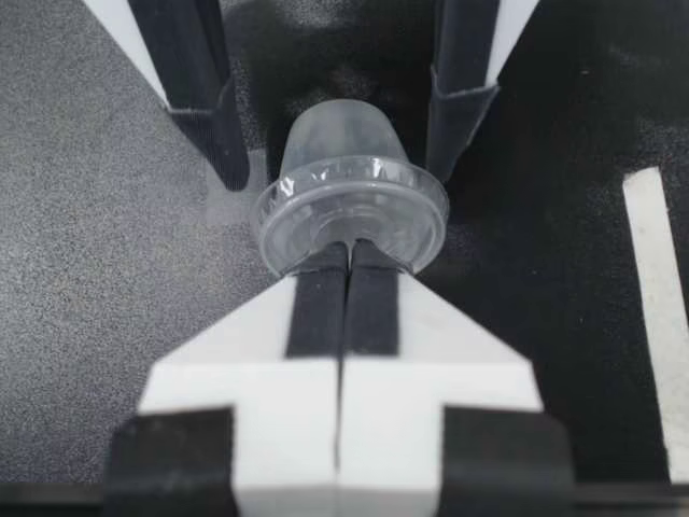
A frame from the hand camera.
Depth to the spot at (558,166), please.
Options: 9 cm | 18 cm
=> 18 cm
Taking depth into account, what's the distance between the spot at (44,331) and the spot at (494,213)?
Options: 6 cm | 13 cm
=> 13 cm
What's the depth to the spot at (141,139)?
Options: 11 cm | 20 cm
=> 20 cm
